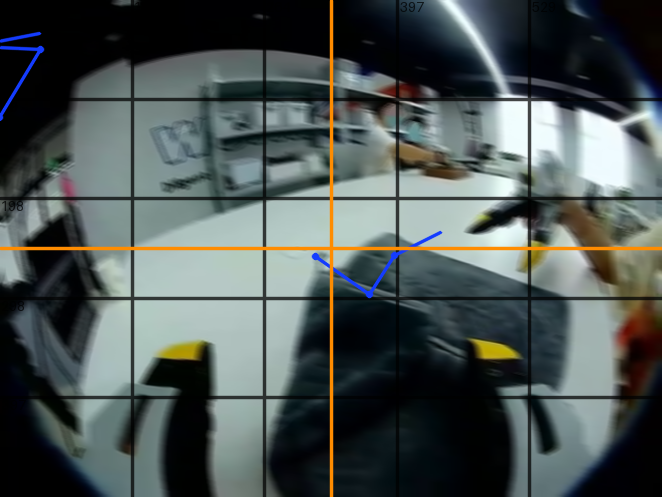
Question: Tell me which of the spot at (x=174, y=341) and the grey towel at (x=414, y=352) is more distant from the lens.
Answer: spot at (x=174, y=341)

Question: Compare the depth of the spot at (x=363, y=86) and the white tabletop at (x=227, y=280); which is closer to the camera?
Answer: white tabletop at (x=227, y=280)

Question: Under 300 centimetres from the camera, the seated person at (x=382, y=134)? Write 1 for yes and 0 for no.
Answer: 1

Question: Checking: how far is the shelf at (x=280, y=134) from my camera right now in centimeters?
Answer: 251

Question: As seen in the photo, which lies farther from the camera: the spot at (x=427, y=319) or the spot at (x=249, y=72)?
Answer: spot at (x=249, y=72)

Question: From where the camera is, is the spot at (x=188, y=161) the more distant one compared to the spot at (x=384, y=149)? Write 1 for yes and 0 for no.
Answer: 1

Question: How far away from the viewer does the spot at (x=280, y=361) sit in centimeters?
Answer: 19

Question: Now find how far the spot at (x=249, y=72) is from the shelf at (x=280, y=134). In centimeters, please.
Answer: 100

